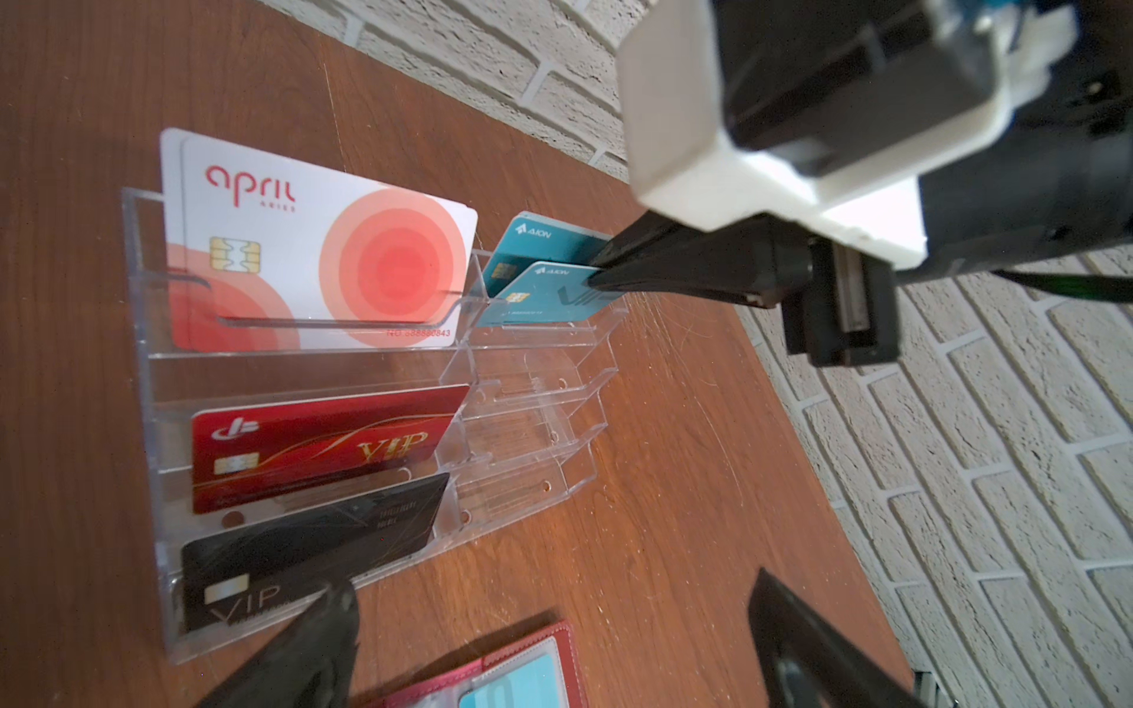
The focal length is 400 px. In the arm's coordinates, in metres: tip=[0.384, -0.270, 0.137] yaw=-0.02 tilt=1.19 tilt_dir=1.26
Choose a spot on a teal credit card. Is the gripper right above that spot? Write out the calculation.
Teal credit card: at (537, 237)
Going straight down, the gripper lands at: (383, 637)
Error right in the image ≈ -0.006 m, ignoring height (the point only appears right of the landing spot because of the viewpoint)
Error up in the image ≈ 0.129 m
Image right, in the arm's axes = (cos(yaw), sin(yaw)) = (cos(-0.02), sin(-0.02)) = (1.000, -0.020)
Image up, in the arm's axes = (-sin(yaw), cos(yaw)) = (0.020, 1.000)
Move = error right × image right + error up × image up = -0.006 × (1.000, -0.020) + 0.129 × (0.020, 1.000) = (-0.003, 0.129) m
Target = tip + move = (0.384, -0.270) + (-0.003, 0.129) = (0.381, -0.141) m
Distance to move = √((-0.003)² + 0.129²) = 0.129 m
Lined up (within 0.02 m)? 0.129 ≥ 0.02, so no
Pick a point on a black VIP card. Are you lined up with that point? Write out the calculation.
Black VIP card: at (249, 569)
Going straight down, the gripper lands at: (383, 637)
Error right in the image ≈ -0.058 m
Error up in the image ≈ 0.014 m
Image right, in the arm's axes = (cos(yaw), sin(yaw)) = (cos(-0.02), sin(-0.02)) = (1.000, -0.020)
Image up, in the arm's axes = (-sin(yaw), cos(yaw)) = (0.020, 1.000)
Move = error right × image right + error up × image up = -0.058 × (1.000, -0.020) + 0.014 × (0.020, 1.000) = (-0.058, 0.015) m
Target = tip + move = (0.384, -0.270) + (-0.058, 0.015) = (0.326, -0.255) m
Distance to move = √((-0.058)² + 0.015²) = 0.060 m
Lined up (within 0.02 m)? 0.060 ≥ 0.02, so no
